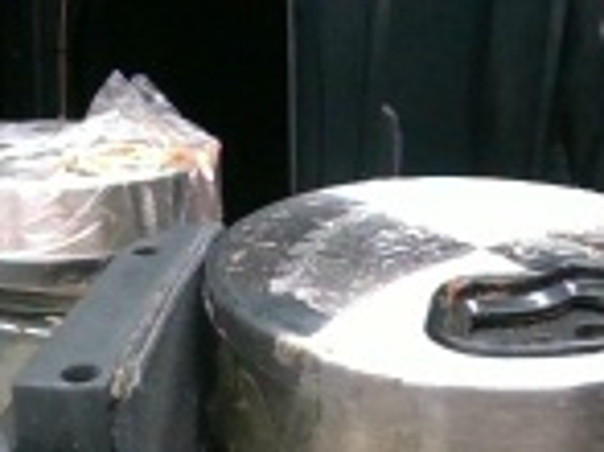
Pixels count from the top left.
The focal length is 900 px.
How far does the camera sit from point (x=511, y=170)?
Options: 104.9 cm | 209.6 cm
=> 209.6 cm
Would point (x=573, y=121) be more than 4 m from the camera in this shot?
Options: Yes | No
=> No
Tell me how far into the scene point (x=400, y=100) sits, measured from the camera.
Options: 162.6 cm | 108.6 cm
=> 162.6 cm
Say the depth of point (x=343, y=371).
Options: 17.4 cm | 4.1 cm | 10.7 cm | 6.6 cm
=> 6.6 cm
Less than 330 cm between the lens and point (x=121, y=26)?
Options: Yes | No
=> Yes
